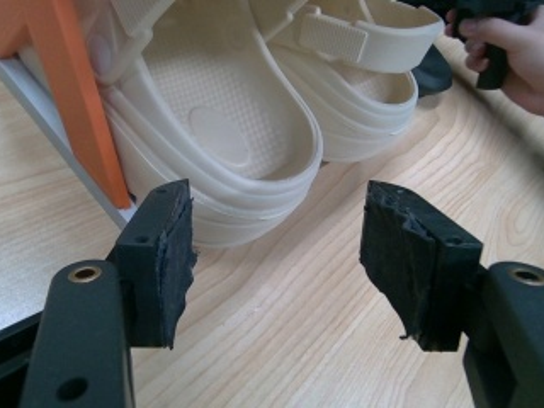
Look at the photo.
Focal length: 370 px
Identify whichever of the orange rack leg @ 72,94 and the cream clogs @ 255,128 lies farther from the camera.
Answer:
cream clogs
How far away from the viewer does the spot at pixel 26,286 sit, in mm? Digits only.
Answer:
148
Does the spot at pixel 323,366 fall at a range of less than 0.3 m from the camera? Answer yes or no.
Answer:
Yes.
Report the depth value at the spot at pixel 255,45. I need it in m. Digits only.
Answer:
0.187
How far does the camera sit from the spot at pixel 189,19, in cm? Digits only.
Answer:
20.9
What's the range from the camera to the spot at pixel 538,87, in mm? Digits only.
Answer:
383
